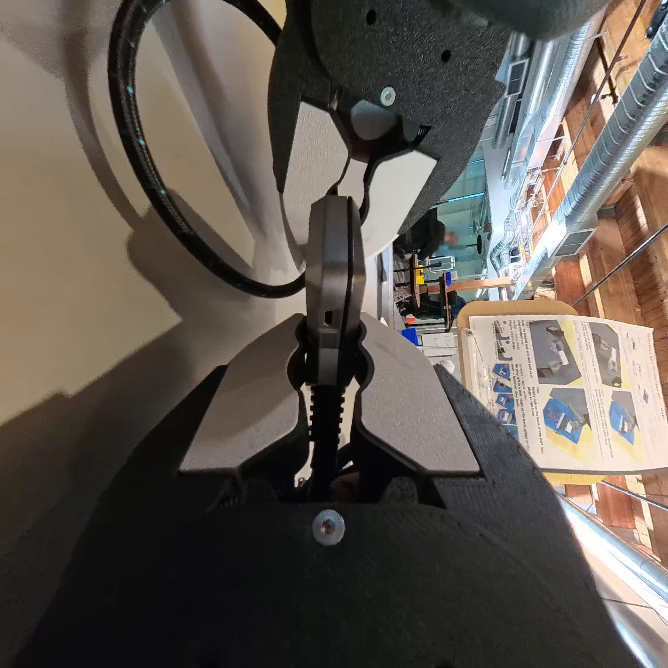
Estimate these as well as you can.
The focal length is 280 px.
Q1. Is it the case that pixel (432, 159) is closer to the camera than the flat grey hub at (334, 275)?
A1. no

